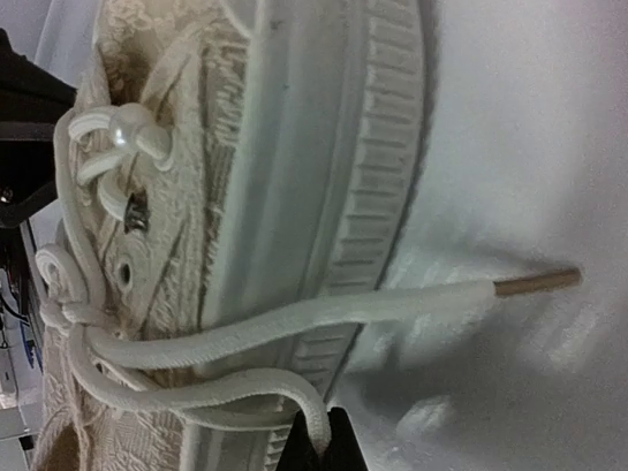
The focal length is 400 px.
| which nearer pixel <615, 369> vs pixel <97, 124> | pixel <615, 369> |
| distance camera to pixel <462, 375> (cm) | 8.2 |
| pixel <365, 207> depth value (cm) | 7.7 |
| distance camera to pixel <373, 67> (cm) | 6.9 |
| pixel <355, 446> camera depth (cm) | 7.6 |
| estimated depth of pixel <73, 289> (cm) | 8.3 |
